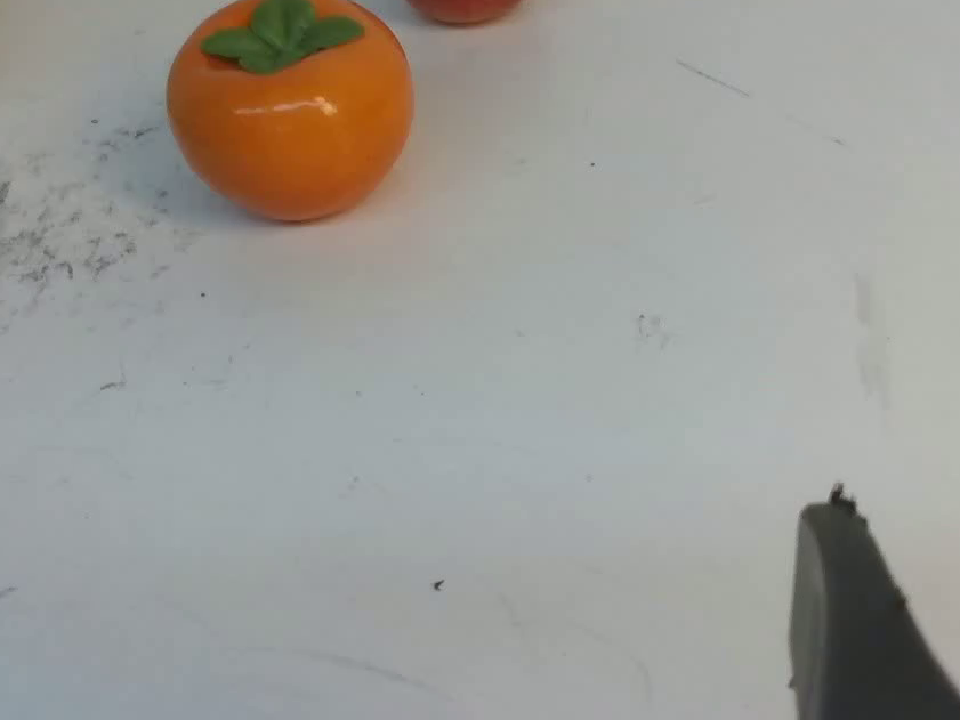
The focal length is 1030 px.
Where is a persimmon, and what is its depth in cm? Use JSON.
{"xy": [289, 88], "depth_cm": 33.2}
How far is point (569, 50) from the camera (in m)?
0.454
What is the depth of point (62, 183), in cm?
39.8
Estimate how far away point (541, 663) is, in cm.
24.1
